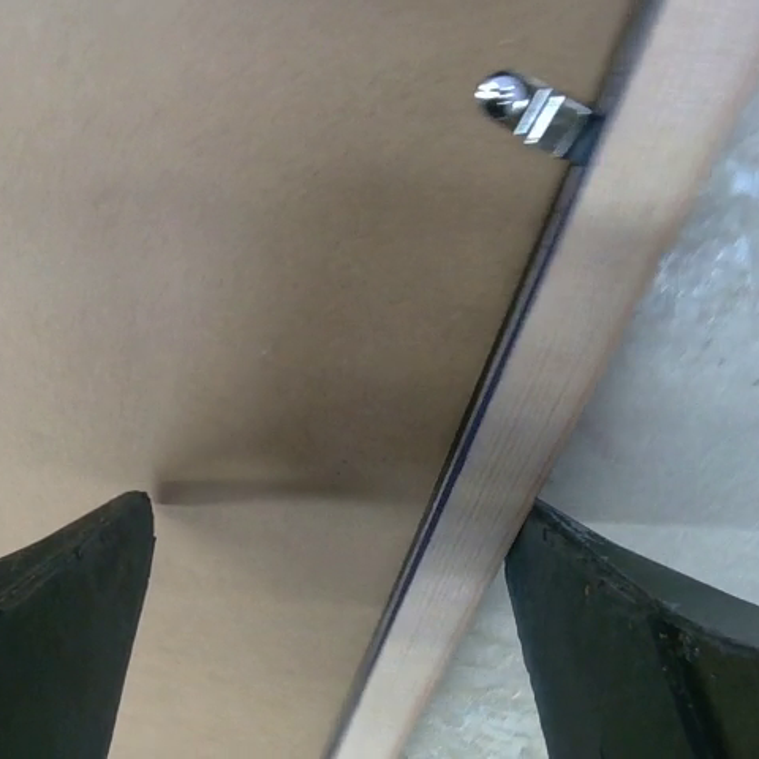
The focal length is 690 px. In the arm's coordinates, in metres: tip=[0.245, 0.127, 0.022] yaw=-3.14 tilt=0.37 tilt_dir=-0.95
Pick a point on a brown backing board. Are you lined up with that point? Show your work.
Brown backing board: pixel (702, 46)
Where the gripper would land: (328, 495)
Offset right in the picture ≈ 0.054 m
Offset up in the picture ≈ 0.091 m
Picture right, in the arm's axes = (cos(yaw), sin(yaw)) = (cos(-3.14), sin(-3.14)) = (-1.000, -0.002)
Picture up, in the arm's axes = (-sin(yaw), cos(yaw)) = (0.002, -1.000)
Move = offset right · picture right + offset up · picture up = 0.054 · (-1.000, -0.002) + 0.091 · (0.002, -1.000) = (-0.054, -0.091) m
Goal = tip + move = (0.245, 0.127) + (-0.054, -0.091) = (0.191, 0.036) m
Distance to move = √((-0.054)² + (-0.091)²) = 0.106 m
Lined up (within 0.02 m)? 0.106 ≥ 0.02, so no
